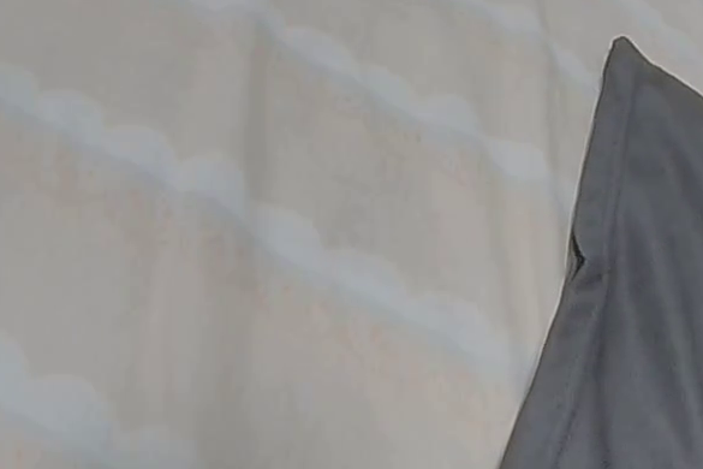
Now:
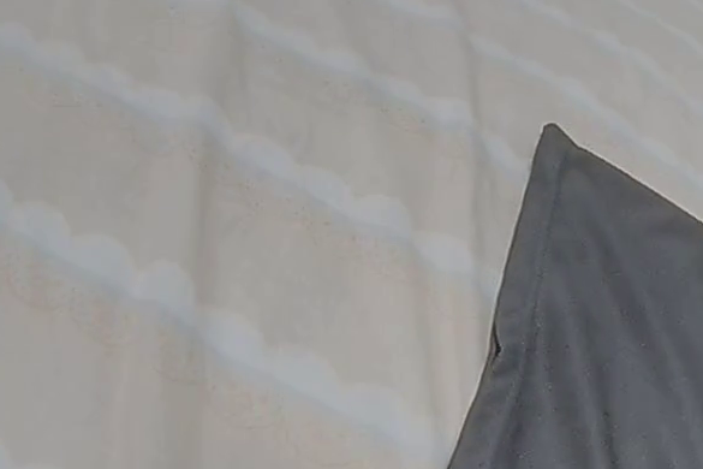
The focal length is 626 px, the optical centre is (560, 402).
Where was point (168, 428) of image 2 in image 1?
[215, 333]
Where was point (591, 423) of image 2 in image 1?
[678, 347]
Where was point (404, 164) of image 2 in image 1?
[470, 67]
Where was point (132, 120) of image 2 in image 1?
[175, 11]
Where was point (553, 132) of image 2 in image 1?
[624, 47]
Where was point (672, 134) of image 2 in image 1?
out of view
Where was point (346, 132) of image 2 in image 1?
[408, 33]
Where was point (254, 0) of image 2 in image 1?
out of view
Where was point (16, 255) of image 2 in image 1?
[42, 144]
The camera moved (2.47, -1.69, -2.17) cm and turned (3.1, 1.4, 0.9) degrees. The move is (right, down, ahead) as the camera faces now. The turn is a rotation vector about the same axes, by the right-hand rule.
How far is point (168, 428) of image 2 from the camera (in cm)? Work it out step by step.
Same point in image 1: (215, 333)
Lens distortion: too large to triangulate
Depth ≈ 17.6 cm
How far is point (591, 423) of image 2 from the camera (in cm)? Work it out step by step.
Same point in image 1: (678, 347)
Lens distortion: small
With the camera's turn undone = (678, 347) rotated by (-3.1, -1.4, -0.9) degrees = (661, 379)
Parallax in x = 661 − 591 = 70 px
Pixels from centre = 661 − 560 = 101 px
Depth = (focal length × move right − pixels from centre × move ahead) / parallax = (626 × 2.47 − 101 × (-2.17)) / 70 = (1546.22 − (-219.17)) / 70 = 1765.39 / 70 = 25.2 cm
